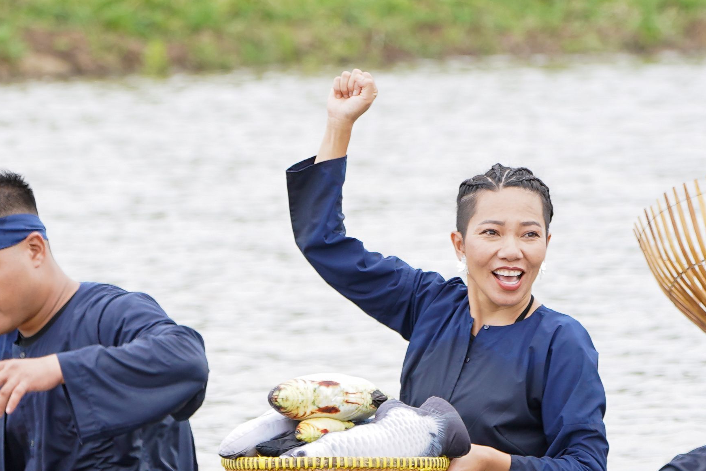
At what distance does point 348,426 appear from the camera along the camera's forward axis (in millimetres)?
9945

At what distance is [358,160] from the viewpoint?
2848 centimetres

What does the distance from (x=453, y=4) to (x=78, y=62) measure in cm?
421

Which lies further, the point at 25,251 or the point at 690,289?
the point at 690,289

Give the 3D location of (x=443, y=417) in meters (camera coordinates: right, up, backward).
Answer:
(0.20, -0.41, -9.81)

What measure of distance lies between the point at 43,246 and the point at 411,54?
26931 mm

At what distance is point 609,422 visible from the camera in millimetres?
15825

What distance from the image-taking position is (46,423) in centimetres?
1168

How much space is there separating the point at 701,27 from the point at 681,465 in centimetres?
2559

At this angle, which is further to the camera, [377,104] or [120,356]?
[377,104]

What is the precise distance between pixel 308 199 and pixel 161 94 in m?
24.4

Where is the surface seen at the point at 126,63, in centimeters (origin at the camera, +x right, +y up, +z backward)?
(-193, 146, -3733)

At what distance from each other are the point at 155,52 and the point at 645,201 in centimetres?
1275

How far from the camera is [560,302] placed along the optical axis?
19.8 metres

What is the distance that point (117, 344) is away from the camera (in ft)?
37.2

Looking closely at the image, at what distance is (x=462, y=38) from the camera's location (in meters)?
38.9

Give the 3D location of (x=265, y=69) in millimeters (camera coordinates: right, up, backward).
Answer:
(-754, 1431, -37780)

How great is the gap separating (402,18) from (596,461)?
28643 mm

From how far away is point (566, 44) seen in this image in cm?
3879

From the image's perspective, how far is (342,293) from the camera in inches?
431

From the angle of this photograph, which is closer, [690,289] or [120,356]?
[120,356]

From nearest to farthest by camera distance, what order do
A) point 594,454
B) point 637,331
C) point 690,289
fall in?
point 594,454 < point 690,289 < point 637,331

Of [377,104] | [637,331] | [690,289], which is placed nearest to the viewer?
[690,289]
